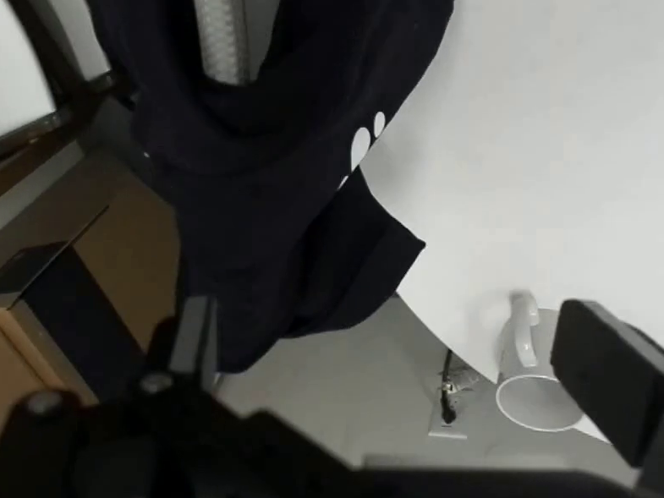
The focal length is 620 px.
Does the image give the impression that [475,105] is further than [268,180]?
Yes

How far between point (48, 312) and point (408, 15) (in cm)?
90.5

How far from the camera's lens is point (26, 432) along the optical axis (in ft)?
0.32

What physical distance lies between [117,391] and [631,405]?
1177 mm

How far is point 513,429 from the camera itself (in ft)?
3.90

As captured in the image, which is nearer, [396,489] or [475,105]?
[396,489]

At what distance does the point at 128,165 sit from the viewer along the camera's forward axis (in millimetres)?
852

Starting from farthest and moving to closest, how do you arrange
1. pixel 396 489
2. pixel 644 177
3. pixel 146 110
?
pixel 644 177
pixel 146 110
pixel 396 489

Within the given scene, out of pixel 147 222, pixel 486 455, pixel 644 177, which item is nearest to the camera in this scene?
pixel 644 177

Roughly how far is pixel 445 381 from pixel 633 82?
0.88m

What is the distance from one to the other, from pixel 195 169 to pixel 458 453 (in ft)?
3.43

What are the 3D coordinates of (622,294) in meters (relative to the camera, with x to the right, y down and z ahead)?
(0.290, 0.046, 0.661)

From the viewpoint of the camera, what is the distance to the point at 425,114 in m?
0.60

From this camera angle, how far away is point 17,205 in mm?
1313

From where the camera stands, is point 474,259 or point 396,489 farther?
point 474,259

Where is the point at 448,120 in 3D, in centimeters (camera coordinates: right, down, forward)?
(10.9, -12.2, 60.1)

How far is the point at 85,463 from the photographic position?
100 millimetres

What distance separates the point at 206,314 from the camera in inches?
5.63

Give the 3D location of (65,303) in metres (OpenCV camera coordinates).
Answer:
(-0.475, 0.097, 1.064)

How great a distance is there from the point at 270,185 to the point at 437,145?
37.6 cm

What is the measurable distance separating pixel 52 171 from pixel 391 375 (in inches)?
35.89

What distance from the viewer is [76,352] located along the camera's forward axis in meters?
1.09

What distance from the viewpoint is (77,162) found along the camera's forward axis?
145.3 centimetres
